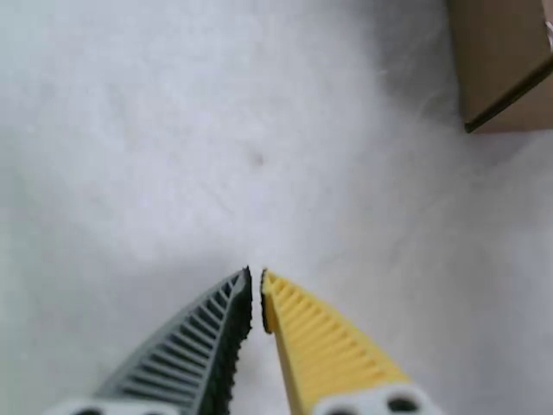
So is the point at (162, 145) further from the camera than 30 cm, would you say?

no

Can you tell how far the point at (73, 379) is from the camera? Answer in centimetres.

14.6 cm

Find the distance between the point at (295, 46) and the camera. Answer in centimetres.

16.4 cm

